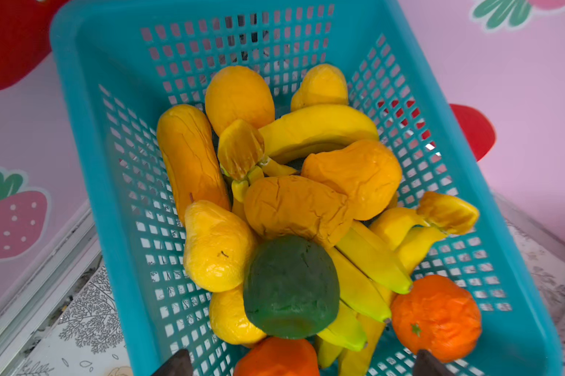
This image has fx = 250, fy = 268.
**Question:** Determine the lateral and vertical displacement of the end effector required to align it with the yellow toy fruit near [237, 98] in the tool frame. Give it in meters. Number only. Use signs: + is right and down.
**Answer:** -0.055, -0.082

**Question:** Do you know how far the fingertips are from the orange fruit near [437, 325]? Give it in meters. Number only.
**Answer:** 0.148

**Question:** Please estimate the fingertips' distance from the dark green round toy fruit near [290, 285]. Give it in meters. Number only.
**Answer:** 0.057

**Question:** Quick check: fingertips to the yellow toy fruit near [237, 98], along the approach axis, how far? Give it in meters. Number only.
**Answer:** 0.174

